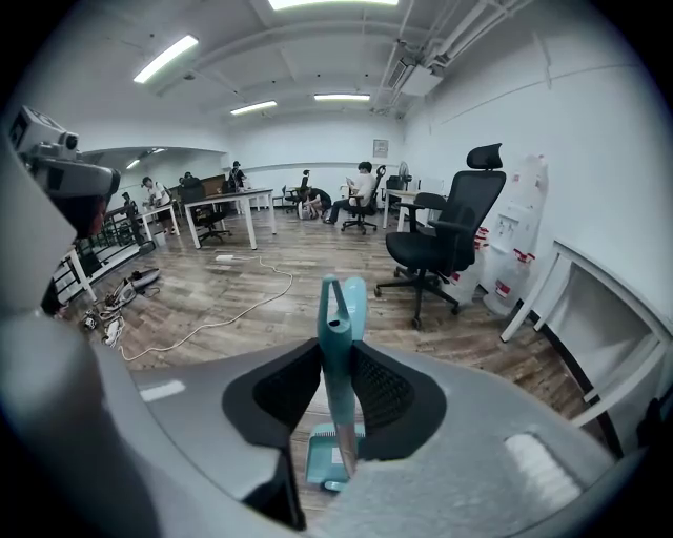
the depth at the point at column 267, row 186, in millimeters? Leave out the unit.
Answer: 4653
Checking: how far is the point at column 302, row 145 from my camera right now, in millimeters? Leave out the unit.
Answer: 4000
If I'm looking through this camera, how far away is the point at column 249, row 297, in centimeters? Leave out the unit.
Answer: 117.5
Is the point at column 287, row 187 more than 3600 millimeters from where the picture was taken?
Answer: yes
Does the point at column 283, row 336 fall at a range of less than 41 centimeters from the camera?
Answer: no
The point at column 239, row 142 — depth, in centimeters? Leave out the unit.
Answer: 388.9
